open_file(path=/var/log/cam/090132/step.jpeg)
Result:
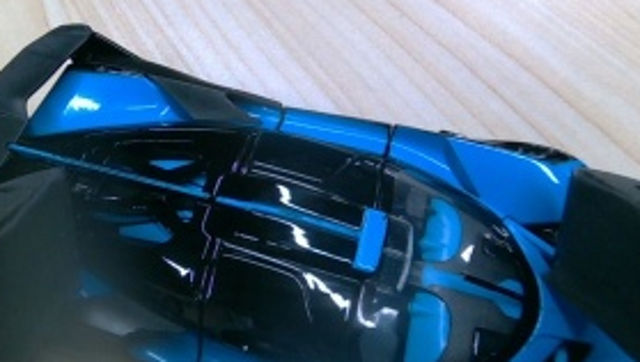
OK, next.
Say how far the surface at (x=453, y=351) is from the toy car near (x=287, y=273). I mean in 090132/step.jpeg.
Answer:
3.2 cm
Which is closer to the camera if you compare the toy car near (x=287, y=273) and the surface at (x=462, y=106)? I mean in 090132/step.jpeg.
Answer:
The toy car near (x=287, y=273)
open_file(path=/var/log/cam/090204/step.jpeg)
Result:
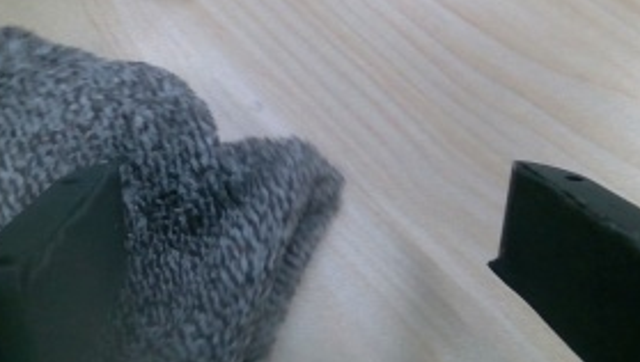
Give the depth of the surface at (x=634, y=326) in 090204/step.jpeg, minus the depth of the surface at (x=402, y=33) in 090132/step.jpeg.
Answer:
-8.4 cm
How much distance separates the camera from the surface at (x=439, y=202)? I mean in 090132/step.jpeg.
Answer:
10.3 cm
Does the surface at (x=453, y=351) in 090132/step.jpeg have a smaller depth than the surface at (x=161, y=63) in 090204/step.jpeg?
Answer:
Yes
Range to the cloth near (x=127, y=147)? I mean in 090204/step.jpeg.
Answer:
9.3 cm
